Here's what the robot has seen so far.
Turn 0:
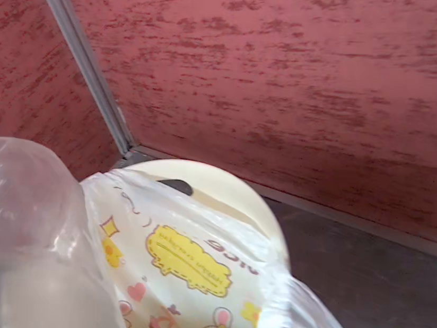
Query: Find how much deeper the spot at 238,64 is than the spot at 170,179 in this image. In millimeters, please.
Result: 196mm.
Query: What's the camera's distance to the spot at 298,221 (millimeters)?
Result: 684mm.
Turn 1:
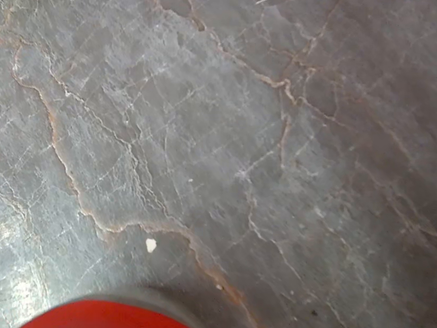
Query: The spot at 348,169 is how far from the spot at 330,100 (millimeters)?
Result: 36mm.
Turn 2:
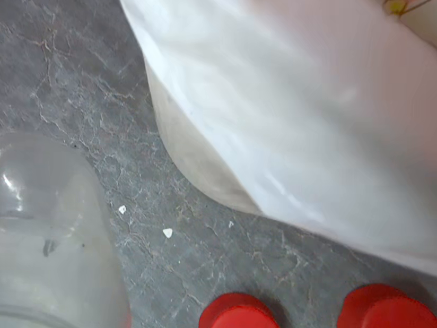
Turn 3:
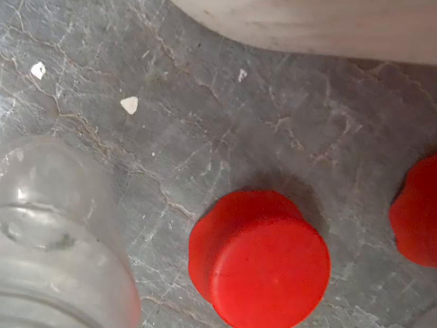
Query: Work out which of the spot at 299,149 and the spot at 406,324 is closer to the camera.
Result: The spot at 299,149.
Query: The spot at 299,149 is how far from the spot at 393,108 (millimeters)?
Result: 55mm.
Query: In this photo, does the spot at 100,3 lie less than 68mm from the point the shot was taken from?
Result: No.
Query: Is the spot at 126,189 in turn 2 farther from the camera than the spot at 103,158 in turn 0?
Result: No.
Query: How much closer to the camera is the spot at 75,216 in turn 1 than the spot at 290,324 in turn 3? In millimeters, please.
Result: 27mm.
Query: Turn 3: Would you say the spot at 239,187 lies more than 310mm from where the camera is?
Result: No.
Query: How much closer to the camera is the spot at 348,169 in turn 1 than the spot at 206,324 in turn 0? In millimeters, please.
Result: 248mm.
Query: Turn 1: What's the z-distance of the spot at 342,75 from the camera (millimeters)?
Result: 222mm.
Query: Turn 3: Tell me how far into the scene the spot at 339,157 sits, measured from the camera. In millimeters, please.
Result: 230mm.
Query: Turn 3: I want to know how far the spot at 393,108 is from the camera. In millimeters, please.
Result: 234mm.
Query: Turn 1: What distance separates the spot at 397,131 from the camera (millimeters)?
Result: 216mm.
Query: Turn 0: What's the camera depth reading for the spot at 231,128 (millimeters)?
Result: 713mm.
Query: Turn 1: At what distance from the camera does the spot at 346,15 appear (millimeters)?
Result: 233mm.
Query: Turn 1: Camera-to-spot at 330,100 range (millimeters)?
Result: 217mm.
